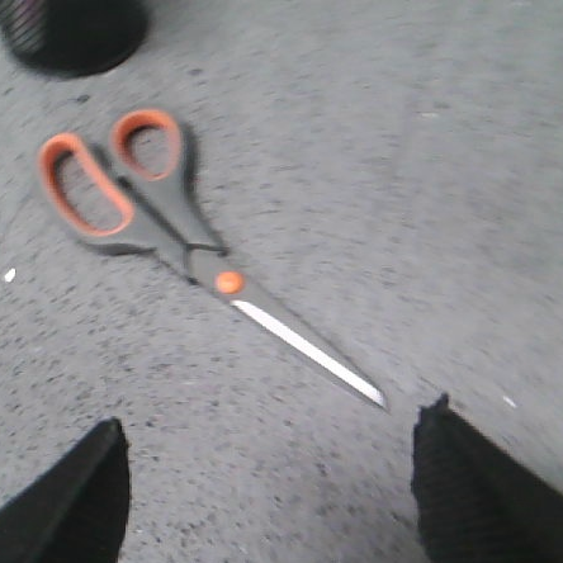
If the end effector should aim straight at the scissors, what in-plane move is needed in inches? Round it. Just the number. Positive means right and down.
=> (-2, 0)
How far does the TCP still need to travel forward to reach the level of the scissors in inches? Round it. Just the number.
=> 7
